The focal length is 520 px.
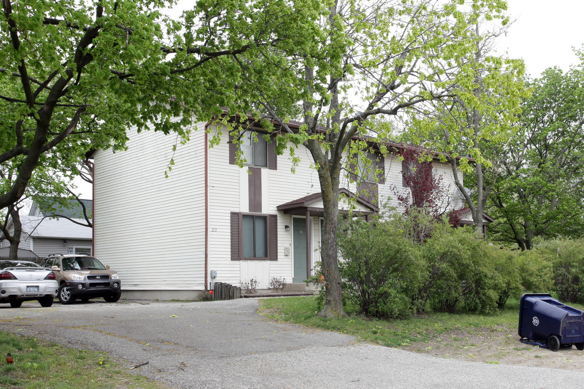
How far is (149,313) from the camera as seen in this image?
40.9ft

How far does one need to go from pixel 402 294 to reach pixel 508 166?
882 inches

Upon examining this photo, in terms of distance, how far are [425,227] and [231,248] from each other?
6.56m

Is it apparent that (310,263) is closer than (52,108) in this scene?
No

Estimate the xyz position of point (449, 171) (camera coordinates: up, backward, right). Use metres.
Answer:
(1.16, -26.79, 8.07)

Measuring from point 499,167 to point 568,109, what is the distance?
18.6 ft

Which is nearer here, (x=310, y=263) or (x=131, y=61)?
(x=131, y=61)

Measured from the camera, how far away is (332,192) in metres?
11.9

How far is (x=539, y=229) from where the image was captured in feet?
97.5

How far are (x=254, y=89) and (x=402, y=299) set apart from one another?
17.7 ft

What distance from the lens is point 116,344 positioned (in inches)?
321

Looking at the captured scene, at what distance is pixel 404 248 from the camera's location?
1112 cm

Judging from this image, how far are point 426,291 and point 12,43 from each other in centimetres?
969

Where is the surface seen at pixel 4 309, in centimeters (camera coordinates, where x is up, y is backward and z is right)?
(-319, -1454, -799)

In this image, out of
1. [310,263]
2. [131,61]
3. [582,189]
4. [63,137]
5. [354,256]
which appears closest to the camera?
[131,61]

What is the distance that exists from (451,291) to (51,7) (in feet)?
33.0

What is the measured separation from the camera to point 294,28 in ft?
28.5

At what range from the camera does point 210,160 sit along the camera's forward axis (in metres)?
18.0

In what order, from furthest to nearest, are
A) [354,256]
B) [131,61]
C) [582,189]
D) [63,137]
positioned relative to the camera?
[582,189]
[354,256]
[63,137]
[131,61]

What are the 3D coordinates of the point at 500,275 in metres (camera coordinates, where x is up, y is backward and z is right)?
(-2.00, -12.89, 5.13)

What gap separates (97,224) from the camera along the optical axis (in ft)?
78.4

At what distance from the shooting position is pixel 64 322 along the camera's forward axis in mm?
10394

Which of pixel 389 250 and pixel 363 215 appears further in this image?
pixel 363 215
